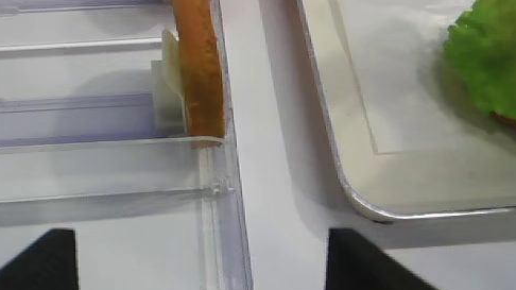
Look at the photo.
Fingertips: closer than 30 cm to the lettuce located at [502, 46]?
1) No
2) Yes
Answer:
2
